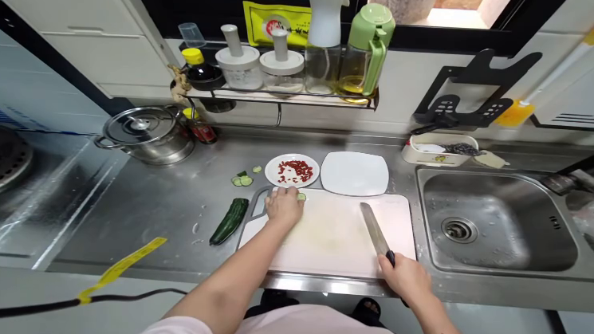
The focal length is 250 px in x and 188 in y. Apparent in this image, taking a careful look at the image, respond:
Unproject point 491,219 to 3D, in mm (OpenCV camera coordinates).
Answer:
(641, 230, 781)

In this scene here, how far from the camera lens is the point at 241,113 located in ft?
2.391

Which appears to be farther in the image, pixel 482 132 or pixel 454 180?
pixel 454 180

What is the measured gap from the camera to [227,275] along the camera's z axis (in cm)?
35.4

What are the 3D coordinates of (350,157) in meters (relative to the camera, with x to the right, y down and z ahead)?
(0.150, -0.034, 0.694)

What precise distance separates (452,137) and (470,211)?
14.54 inches

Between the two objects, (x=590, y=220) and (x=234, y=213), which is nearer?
(x=234, y=213)

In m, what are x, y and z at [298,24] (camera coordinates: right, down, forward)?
(0.004, -0.340, 0.476)

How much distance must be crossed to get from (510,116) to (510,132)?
138mm

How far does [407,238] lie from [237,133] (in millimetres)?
619

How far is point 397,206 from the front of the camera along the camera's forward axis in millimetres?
609

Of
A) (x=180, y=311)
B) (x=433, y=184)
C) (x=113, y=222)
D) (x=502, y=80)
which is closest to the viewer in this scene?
(x=180, y=311)

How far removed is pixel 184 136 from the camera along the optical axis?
0.735 meters

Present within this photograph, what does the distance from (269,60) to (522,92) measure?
0.539 meters

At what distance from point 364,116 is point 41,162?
0.915 meters

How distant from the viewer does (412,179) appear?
689mm

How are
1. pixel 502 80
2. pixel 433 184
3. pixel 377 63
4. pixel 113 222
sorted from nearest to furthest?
1. pixel 377 63
2. pixel 502 80
3. pixel 113 222
4. pixel 433 184

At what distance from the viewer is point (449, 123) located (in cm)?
56.8

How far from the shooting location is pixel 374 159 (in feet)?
2.246

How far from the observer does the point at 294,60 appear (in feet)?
1.496

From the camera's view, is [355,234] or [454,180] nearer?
[355,234]

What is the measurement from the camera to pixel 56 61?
581 mm

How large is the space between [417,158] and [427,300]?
0.465 m
